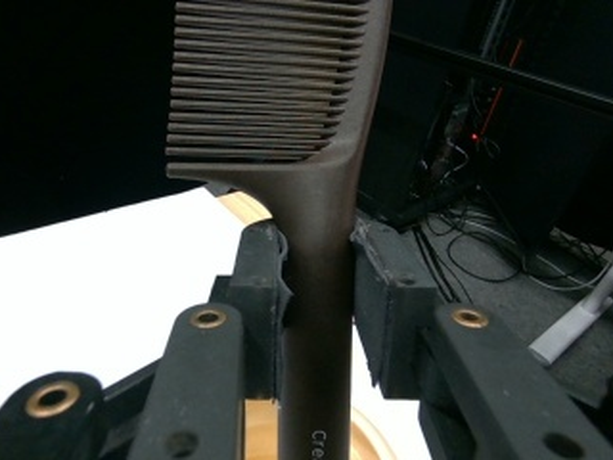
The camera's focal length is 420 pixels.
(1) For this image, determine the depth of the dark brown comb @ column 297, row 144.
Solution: Depth: 86 mm.
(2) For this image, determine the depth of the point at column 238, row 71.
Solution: Depth: 82 mm.
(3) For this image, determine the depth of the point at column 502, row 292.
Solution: Depth: 1493 mm.
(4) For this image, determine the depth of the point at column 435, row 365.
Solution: Depth: 69 mm.
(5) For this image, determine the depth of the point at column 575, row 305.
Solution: Depth: 1488 mm.
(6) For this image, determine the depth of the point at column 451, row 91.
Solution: Depth: 1573 mm.
